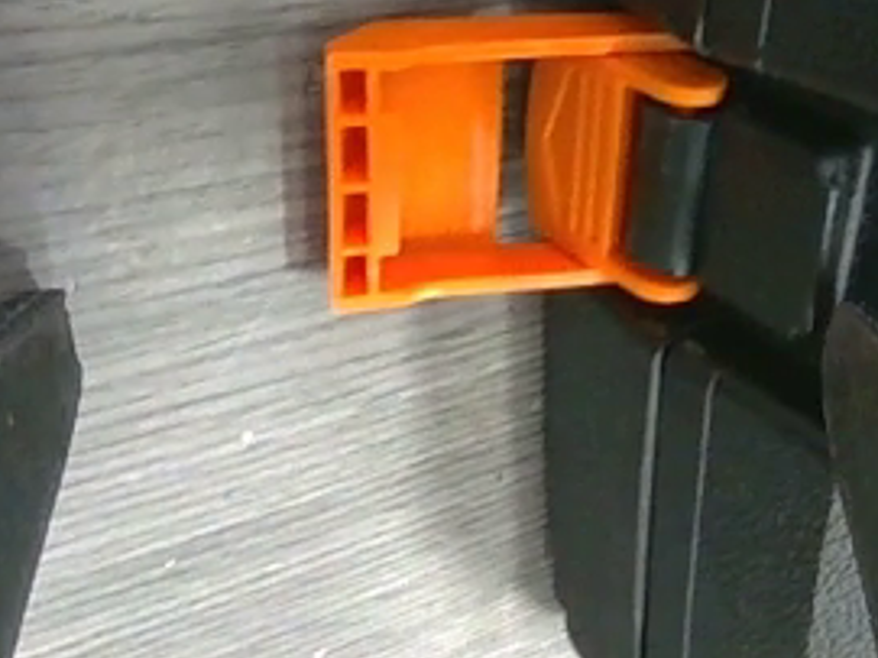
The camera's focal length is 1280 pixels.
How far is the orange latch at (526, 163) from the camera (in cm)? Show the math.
True size ≈ 3.7 cm
Endpoints: (523, 18), (529, 290)
Size in pixels = √((529 − 523)² + (290 − 18)²) = 272 px
Distance = focal length × true size ÷ size in pixels = 1280 × 3.7 ÷ 272 = 17.4 cm
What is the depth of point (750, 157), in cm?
15.4
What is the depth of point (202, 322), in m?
0.163
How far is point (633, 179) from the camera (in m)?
0.165
